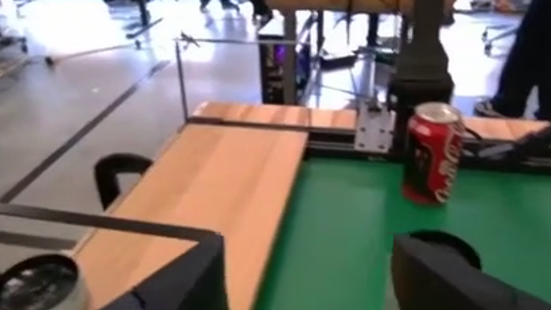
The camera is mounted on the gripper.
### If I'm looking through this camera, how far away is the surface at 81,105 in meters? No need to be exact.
3.1 metres.

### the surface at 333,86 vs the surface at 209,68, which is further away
The surface at 209,68.

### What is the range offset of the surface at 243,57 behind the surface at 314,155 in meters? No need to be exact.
3.2 metres.

